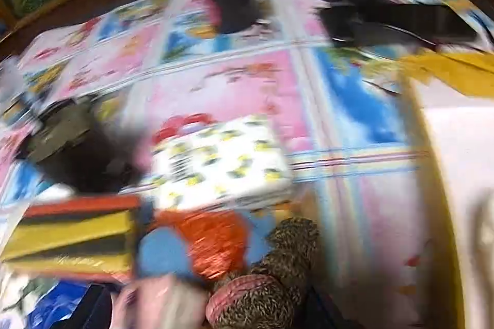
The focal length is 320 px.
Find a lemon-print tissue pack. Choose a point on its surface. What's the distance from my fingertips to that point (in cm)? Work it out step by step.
Where the fingertips would meet: at (206, 292), depth ≈ 12.9 cm
Lemon-print tissue pack: at (230, 164), depth ≈ 16.7 cm
Forward = object depth − fingertip depth = 16.7 − 12.9 = 3.8 cm
Right of the fingertips ≈ 1.3 cm
Down from the fingertips ≈ -5.8 cm
Distance = √(forward² + right² + down²) = √(3.8² + 1.3² + (-5.8)²) = 7.1 cm
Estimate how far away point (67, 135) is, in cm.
18.2
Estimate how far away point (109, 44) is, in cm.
39.6
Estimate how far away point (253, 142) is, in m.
0.170
